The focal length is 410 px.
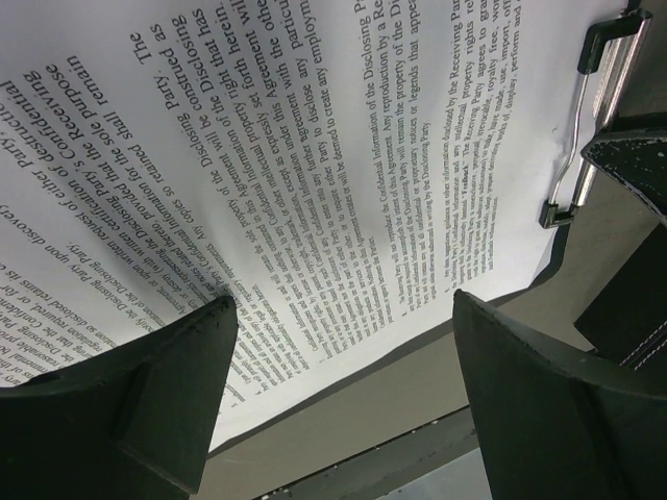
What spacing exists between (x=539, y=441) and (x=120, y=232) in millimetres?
117

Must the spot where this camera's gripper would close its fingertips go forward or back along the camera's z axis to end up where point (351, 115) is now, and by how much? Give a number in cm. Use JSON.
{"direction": "back", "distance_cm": 2.9}

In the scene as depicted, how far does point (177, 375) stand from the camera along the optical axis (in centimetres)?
9.9

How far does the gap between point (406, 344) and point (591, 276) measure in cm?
15.8

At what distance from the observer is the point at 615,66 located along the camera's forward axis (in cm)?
14.6

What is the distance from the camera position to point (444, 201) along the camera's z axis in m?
0.16

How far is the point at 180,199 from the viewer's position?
0.12 metres

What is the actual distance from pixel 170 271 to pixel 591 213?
0.22m

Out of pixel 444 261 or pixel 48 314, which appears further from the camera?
pixel 444 261

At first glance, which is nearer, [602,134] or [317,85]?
[317,85]

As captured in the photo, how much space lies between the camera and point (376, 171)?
0.14m

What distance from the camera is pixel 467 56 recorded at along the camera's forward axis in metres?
0.12

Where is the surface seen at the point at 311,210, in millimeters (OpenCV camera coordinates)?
(-9, -13, 138)

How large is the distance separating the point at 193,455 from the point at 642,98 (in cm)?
22.8

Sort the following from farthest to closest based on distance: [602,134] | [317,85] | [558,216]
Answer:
1. [558,216]
2. [602,134]
3. [317,85]

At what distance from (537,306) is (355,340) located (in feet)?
0.50

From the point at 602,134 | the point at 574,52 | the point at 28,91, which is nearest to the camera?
the point at 28,91

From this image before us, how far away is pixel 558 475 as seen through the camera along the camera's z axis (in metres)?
0.07

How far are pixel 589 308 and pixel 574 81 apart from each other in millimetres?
239

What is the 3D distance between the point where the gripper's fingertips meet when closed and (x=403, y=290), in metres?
0.05

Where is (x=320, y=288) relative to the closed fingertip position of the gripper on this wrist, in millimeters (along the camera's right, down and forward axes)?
(-8, -4, 16)

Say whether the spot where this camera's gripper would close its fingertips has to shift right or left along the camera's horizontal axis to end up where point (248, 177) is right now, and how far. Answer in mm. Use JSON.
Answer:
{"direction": "left", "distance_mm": 28}

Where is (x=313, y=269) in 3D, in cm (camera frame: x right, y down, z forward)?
(-1.0, 0.7, 15.7)

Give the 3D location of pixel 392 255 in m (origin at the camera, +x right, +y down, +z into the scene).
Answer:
(0.023, 0.002, 0.172)

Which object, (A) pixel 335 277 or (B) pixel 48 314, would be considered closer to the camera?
(B) pixel 48 314

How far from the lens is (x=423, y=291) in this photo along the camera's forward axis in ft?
0.66

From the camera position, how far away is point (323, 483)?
32.4 cm
